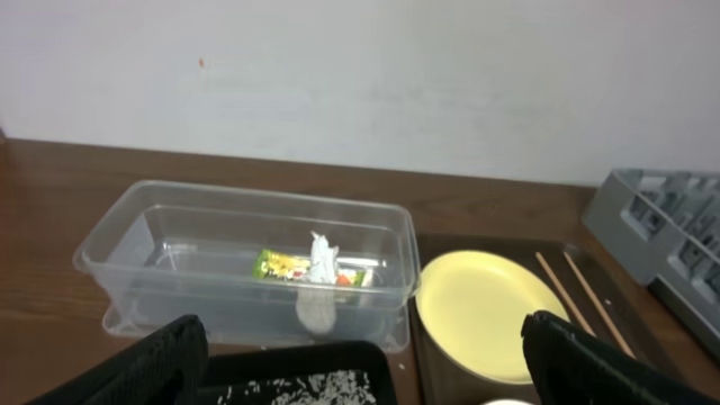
**Question:** I'm aiming for the plate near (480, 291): left or right from here?
**Answer:** Right.

**Question:** Determine the axial distance between the fingertips and the plate.
**Answer:** ~303 millimetres.

